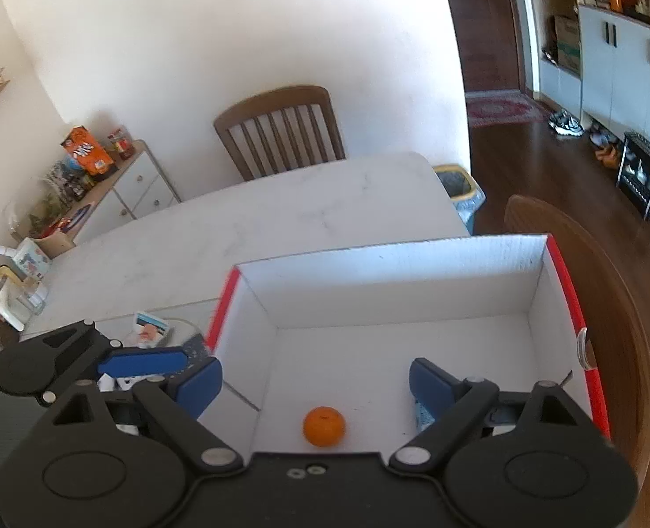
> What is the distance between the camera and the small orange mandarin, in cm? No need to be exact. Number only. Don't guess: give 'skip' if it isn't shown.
25
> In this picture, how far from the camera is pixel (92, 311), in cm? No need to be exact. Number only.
53
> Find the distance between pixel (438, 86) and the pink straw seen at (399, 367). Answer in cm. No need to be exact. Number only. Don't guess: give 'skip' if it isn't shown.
skip
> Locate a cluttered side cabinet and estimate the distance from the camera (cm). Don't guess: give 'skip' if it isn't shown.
(103, 178), 110 cm
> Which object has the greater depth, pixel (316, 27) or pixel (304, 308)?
pixel (316, 27)
